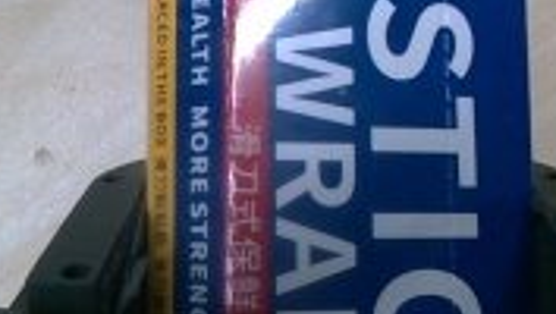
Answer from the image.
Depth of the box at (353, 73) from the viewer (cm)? 7.4 cm.
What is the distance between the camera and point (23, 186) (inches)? Close to 5.2 in.
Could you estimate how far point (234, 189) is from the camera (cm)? I'd estimate 7.0 cm.
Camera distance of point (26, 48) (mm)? 135 mm.
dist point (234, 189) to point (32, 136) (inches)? Close to 3.0 in.
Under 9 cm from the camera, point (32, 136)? No
